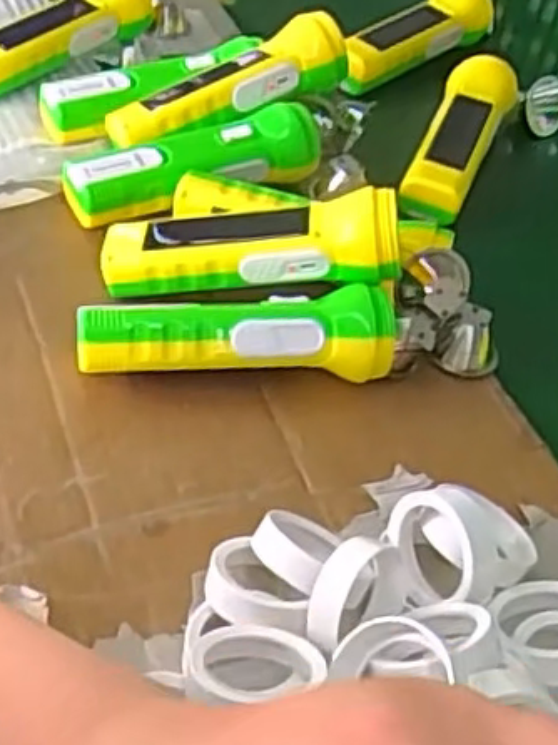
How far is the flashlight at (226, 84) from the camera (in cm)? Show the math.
Edges: (105, 117), (346, 48)
Physical size ≈ 15.7 cm
Size in pixels = √((346 - 105)² + (117 - 48)²) = 251 px
Focal length ≈ 1000 px
Distance from the camera = focal length · physical size / size in pixels = 1000 · 15.7 / 251 = 62.5 cm
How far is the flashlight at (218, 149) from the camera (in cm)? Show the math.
Edges: (67, 204), (322, 132)
Physical size ≈ 16.0 cm
Size in pixels = √((322 - 67)² + (204 - 132)²) = 265 px
Distance from the camera = focal length · physical size / size in pixels = 1000 · 16.0 / 265 = 60.4 cm
